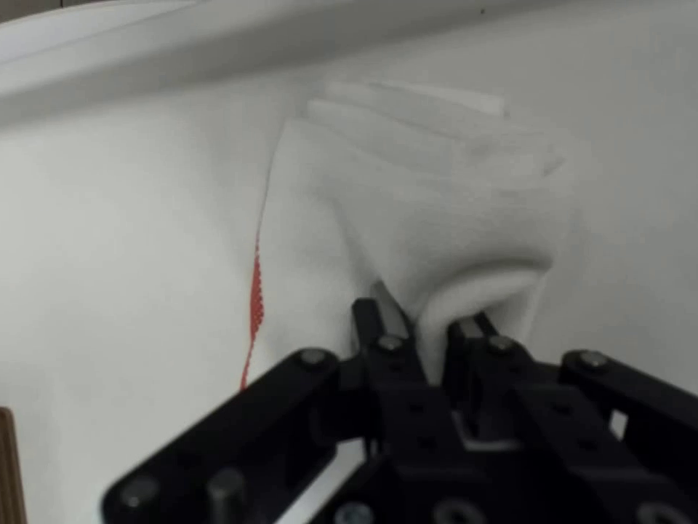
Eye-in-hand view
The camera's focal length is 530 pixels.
Q: is the camera less than 26 centimetres away from the spot at (512,70)
A: Yes
Q: Find the distance between the spot at (204,496) and the camera.
A: It's about 8.1 centimetres away.
Q: How far from the camera would you say the spot at (97,116) is?
A: The spot at (97,116) sits about 21.7 centimetres away.
Q: What's the length of the vector from the spot at (97,116) to the spot at (204,496)?
A: About 18.6 centimetres.
Q: Give the depth of the spot at (121,234) relative to the camera.
A: Somewhere near 22.0 centimetres.
